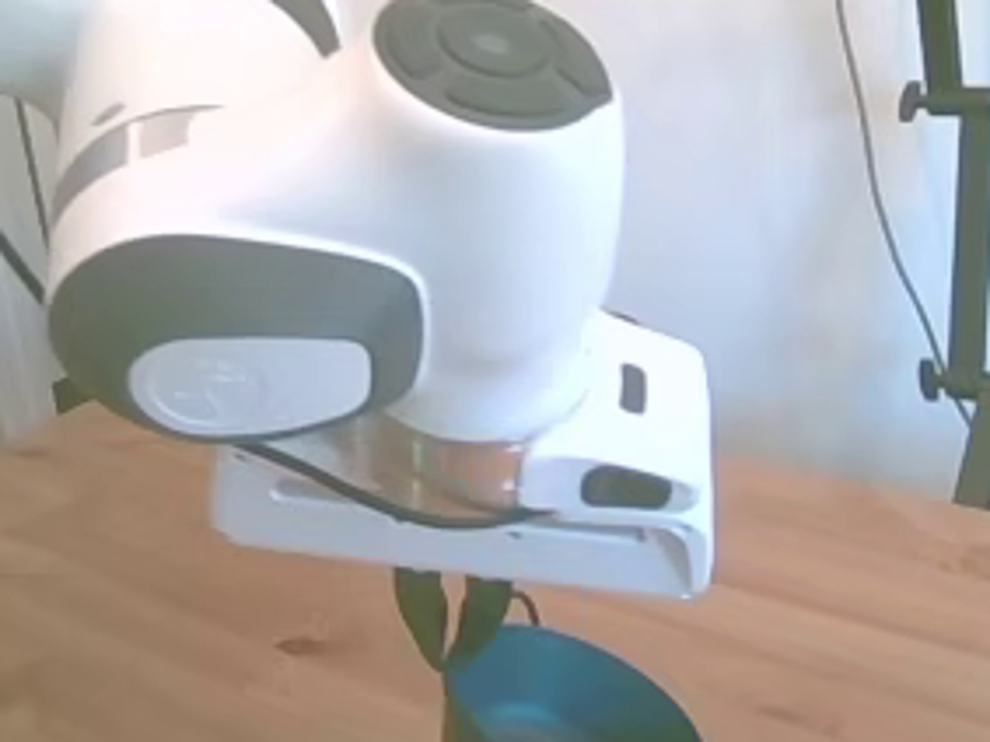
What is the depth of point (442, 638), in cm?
59.4
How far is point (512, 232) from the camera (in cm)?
39.0
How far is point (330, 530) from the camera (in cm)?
53.9
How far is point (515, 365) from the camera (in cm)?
43.2
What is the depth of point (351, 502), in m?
0.527
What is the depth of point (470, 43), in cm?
39.0
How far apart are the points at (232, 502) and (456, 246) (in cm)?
19.5
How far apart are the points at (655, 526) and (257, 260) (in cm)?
21.3
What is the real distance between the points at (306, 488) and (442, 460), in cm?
8.9
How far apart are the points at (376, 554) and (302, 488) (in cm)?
4.5
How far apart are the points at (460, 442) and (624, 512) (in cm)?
8.0
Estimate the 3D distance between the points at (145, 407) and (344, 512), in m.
0.148
